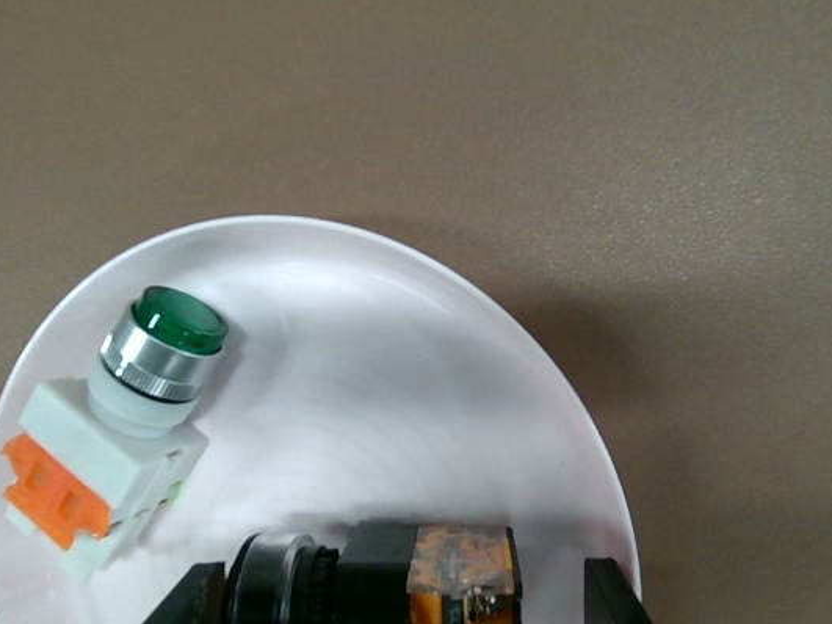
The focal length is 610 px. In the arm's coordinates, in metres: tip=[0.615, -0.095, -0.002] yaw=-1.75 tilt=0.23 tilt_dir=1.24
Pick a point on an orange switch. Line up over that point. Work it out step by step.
Orange switch: at (364, 609)
Spot straight below the gripper: (405, 571)
Gap right in the image ≈ -0.002 m
Gap up in the image ≈ 0.004 m
Image right, in the arm's axes = (cos(yaw), sin(yaw)) = (cos(-1.75), sin(-1.75)) = (-0.178, -0.984)
Image up, in the arm's axes = (-sin(yaw), cos(yaw)) = (0.984, -0.178)
Move = gap right × image right + gap up × image up = -0.002 × (-0.178, -0.984) + 0.004 × (0.984, -0.178) = (0.004, 0.001) m
Goal = tip + move = (0.615, -0.095) + (0.004, 0.001) = (0.619, -0.094) m
Distance to move = √(0.004² + 0.001²) = 0.004 m
Lined up already (within 0.02 m)? 0.004 < 0.02, so yes
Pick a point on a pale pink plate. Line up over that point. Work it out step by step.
Pale pink plate: at (411, 364)
Spot straight below the gripper: (405, 571)
Gap right in the image ≈ 0.001 m
Gap up in the image ≈ 0.055 m
Image right, in the arm's axes = (cos(yaw), sin(yaw)) = (cos(-1.75), sin(-1.75)) = (-0.178, -0.984)
Image up, in the arm's axes = (-sin(yaw), cos(yaw)) = (0.984, -0.178)
Move = gap right × image right + gap up × image up = 0.001 × (-0.178, -0.984) + 0.055 × (0.984, -0.178) = (0.054, -0.011) m
Goal = tip + move = (0.615, -0.095) + (0.054, -0.011) = (0.669, -0.106) m
Distance to move = √(0.054² + (-0.011)²) = 0.055 m
Lined up already (within 0.02 m)? 0.055 ≥ 0.02, so no
